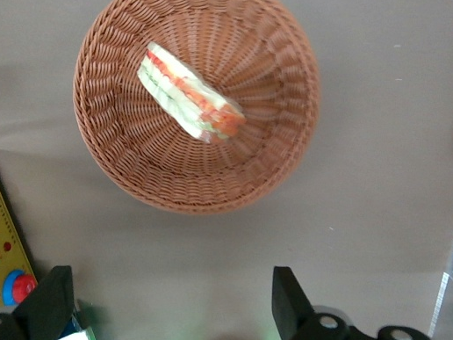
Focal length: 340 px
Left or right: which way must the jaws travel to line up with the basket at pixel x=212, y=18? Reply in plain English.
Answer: Relative to the end effector, the basket at pixel x=212, y=18 falls on the right.
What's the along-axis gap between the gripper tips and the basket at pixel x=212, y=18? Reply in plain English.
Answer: In the gripper's forward direction, the gap from the tips to the basket at pixel x=212, y=18 measures 11.0 inches.
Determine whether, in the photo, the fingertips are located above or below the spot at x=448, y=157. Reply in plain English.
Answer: The fingertips appear below the spot at x=448, y=157 in the photo.
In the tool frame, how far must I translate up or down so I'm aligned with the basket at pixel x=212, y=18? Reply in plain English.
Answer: In the gripper's frame, the vertical correction needed to align with the basket at pixel x=212, y=18 is 7.2 inches up.
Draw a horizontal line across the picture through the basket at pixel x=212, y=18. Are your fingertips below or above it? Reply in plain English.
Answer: In the picture, the fingertips are below the basket at pixel x=212, y=18.
